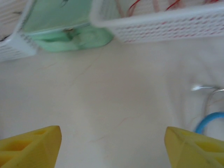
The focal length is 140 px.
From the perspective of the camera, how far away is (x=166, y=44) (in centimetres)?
30.1

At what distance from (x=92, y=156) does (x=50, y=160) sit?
0.200 meters

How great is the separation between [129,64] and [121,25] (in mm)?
102

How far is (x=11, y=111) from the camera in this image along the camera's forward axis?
39.0 centimetres

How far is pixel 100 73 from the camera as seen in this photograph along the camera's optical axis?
333 mm

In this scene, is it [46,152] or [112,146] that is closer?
[46,152]

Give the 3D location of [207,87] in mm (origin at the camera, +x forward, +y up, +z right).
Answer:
(237, -6, 168)

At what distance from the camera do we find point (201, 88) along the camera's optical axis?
239 mm

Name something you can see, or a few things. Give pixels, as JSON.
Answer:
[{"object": "light blue coiled cable", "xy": [210, 122]}, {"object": "red cables", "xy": [135, 5]}]

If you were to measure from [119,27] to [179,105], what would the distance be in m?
0.178

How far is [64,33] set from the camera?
32.7 cm

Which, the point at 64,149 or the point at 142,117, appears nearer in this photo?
the point at 142,117

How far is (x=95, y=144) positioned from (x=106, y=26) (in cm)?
22.3

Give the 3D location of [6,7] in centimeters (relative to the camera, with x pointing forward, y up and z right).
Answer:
(54.1, 30.2, -41.7)

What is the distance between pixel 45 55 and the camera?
1.444 feet

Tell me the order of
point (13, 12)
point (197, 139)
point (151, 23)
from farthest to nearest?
point (13, 12) → point (151, 23) → point (197, 139)

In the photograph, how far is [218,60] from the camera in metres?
0.250

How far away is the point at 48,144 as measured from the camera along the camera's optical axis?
0.079m
